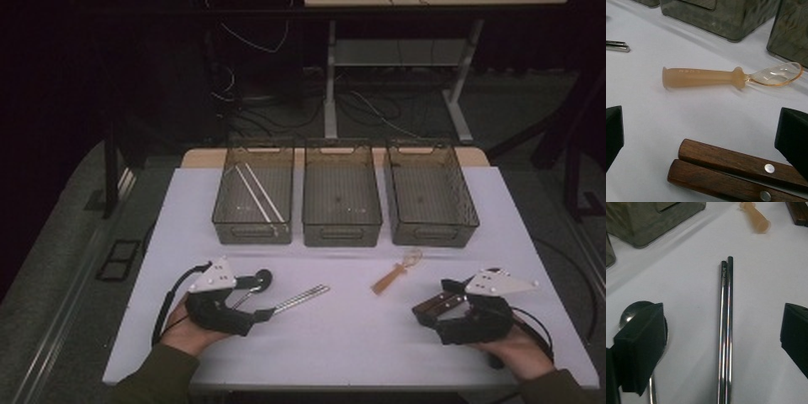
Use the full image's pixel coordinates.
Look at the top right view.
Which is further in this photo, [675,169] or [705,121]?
[705,121]

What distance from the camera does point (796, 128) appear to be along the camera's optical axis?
86mm

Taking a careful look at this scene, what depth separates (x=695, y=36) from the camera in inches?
9.64

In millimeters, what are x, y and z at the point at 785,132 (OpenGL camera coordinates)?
(37, -15, -93)

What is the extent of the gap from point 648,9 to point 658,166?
11.10 inches

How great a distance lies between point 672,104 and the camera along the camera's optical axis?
170mm

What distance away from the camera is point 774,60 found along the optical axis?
0.686 ft

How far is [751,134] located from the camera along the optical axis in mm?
150

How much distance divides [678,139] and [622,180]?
0.166 ft

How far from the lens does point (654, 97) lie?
17.6 centimetres

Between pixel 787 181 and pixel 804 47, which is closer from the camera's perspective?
pixel 787 181

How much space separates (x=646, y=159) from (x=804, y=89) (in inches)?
6.02

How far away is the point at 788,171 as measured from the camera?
0.405 feet

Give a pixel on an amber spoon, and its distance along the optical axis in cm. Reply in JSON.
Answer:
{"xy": [731, 76], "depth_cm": 18.1}

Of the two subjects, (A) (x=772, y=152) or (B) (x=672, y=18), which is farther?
(B) (x=672, y=18)

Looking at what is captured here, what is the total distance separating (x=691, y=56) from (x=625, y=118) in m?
0.105

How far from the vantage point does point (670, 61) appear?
212 mm

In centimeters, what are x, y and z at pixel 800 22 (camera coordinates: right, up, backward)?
(8.2, 7.0, -17.5)
